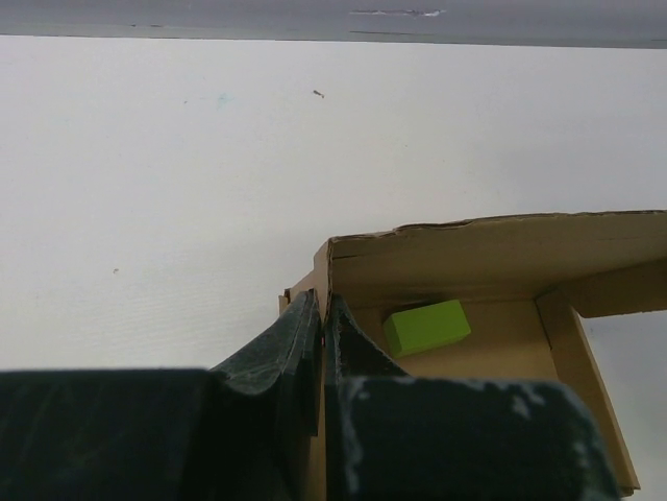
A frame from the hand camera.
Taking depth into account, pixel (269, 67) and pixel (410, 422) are 15.5 inches apart.
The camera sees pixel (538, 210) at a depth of 14.0 inches.
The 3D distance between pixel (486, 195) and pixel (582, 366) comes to 6.0 inches.
